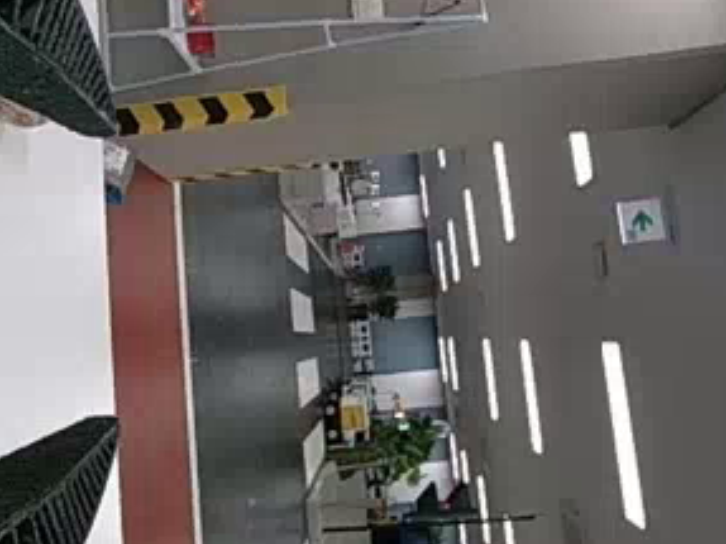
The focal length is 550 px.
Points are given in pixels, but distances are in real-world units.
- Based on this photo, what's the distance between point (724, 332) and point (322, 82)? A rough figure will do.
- About 2.2 metres
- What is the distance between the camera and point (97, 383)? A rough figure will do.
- About 0.5 metres
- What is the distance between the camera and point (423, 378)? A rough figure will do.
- About 12.6 metres
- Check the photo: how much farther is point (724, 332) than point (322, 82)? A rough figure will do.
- About 0.5 metres
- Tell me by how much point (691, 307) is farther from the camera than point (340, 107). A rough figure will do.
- About 0.7 metres
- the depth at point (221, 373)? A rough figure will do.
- About 3.6 metres
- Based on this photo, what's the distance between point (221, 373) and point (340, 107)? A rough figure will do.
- About 2.1 metres
